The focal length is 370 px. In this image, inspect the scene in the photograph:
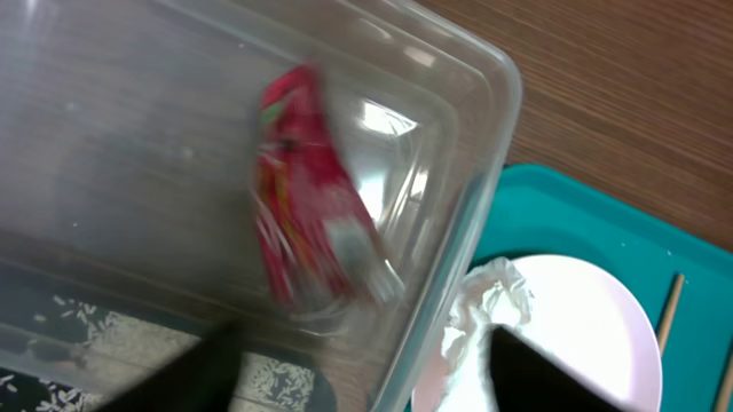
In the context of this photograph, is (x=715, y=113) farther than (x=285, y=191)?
Yes

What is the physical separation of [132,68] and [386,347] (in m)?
0.244

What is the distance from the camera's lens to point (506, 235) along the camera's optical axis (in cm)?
27.1

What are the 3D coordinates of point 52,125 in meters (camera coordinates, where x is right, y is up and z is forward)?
(-0.190, 0.049, 0.221)

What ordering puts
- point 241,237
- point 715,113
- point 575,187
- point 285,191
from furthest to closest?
point 715,113, point 575,187, point 241,237, point 285,191

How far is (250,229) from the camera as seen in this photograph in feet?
0.792

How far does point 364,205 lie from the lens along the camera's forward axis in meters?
0.251

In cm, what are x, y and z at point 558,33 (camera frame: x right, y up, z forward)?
(14.4, 13.2, 27.9)

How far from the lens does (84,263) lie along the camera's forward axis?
0.738ft

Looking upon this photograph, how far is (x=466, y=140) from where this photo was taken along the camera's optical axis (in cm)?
26.0

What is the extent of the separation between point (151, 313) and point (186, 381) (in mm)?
202

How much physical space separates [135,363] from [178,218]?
9.4 centimetres

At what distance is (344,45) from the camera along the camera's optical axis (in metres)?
0.241

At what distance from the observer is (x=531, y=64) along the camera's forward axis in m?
0.276

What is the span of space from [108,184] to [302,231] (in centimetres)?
12.4

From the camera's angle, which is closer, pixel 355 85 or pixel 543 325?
pixel 355 85

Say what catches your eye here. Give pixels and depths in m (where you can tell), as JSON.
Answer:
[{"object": "clear tub", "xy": [493, 115]}, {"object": "red foil packet", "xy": [305, 196], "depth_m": 0.221}]

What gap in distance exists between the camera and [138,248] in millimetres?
230
